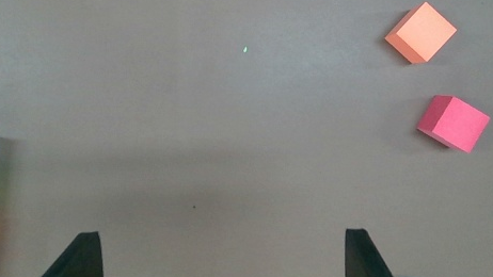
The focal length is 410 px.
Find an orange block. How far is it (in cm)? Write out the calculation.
Pixel: (423, 32)
Edge pixels: (402, 54), (439, 14)
Apparent span = √((439 - 402)² + (54 - 14)²) = 54 px
Real span ≈ 7.4 cm
Depth = focal length × real span / apparent span = 410 × 7.4 / 54 = 56.2 cm
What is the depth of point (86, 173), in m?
0.648
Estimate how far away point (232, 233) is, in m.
0.644
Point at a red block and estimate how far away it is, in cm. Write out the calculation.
Pixel: (454, 123)
Edge pixels: (428, 108), (478, 136)
Apparent span = √((478 - 428)² + (136 - 108)²) = 57 px
Real span ≈ 7.8 cm
Depth = focal length × real span / apparent span = 410 × 7.8 / 57 = 56.1 cm
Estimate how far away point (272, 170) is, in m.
0.643
